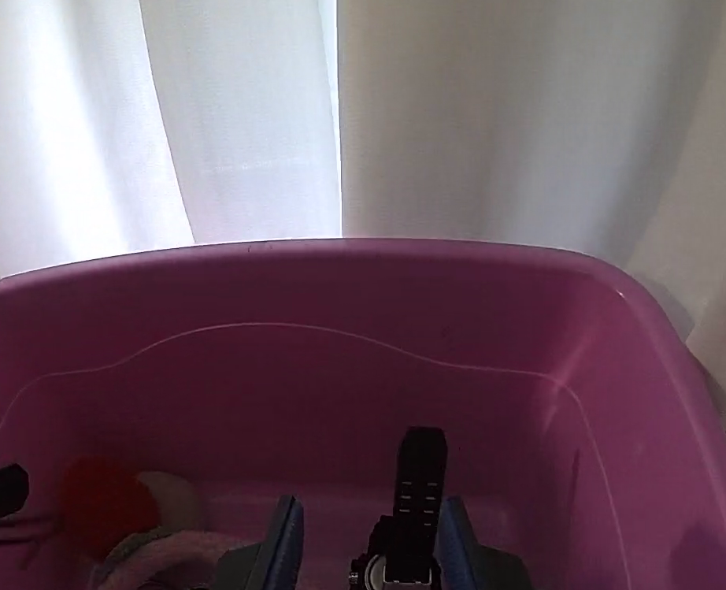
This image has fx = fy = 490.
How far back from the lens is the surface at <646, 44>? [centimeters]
14.9 cm.
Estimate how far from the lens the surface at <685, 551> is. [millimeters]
120 mm.
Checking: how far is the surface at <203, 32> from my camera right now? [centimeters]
17.2 cm.
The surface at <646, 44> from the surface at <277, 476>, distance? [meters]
0.311 m.
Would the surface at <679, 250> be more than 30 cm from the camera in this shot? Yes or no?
No.
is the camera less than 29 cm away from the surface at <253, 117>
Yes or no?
Yes.
